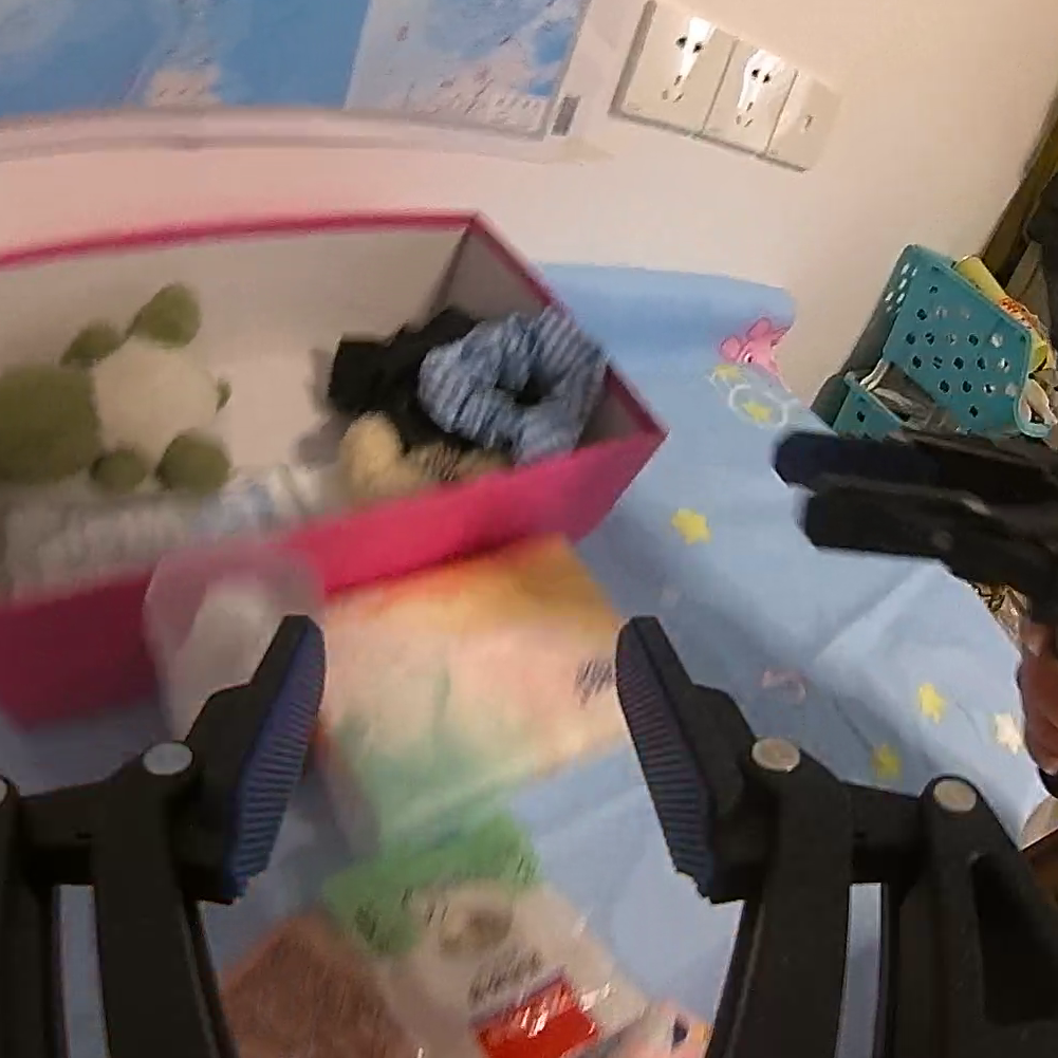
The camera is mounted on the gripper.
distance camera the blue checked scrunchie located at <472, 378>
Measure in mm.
approx. 297 millimetres
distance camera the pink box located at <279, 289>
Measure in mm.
approx. 320 millimetres
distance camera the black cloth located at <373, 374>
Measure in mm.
approx. 319 millimetres
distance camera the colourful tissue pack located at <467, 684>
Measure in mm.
approx. 205 millimetres
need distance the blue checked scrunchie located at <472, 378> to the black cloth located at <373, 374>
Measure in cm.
approx. 5.4 centimetres
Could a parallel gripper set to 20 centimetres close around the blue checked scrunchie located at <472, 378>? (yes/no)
yes
